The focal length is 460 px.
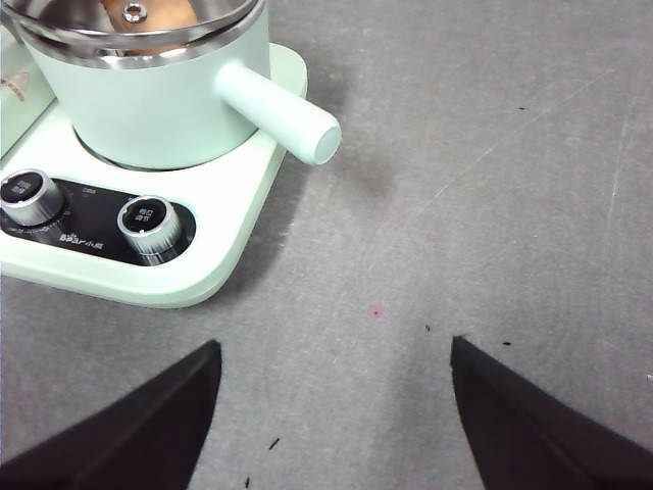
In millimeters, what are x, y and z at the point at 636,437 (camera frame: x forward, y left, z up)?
(280, -184, -118)

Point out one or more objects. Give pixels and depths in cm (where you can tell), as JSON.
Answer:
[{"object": "orange-brown potato", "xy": [168, 13]}, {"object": "steamer", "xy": [154, 113], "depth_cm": 28.7}]

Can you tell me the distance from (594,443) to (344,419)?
0.756 ft

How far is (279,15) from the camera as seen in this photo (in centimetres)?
54.0

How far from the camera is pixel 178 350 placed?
31.3 cm

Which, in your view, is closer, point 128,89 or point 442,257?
point 128,89

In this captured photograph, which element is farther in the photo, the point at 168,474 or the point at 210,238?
the point at 210,238

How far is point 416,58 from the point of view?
49.4 cm

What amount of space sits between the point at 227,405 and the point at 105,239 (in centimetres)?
13.1

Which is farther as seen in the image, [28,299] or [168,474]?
[28,299]

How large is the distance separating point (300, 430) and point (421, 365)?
89mm

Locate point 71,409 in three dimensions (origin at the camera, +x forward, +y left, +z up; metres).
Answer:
(0.291, 0.166, -0.105)

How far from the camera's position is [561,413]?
0.271ft

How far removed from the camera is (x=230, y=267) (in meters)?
0.30

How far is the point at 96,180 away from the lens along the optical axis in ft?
1.07

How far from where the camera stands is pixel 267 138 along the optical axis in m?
0.35

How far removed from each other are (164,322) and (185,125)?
0.448 feet

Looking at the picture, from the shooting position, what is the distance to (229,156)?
0.34 meters
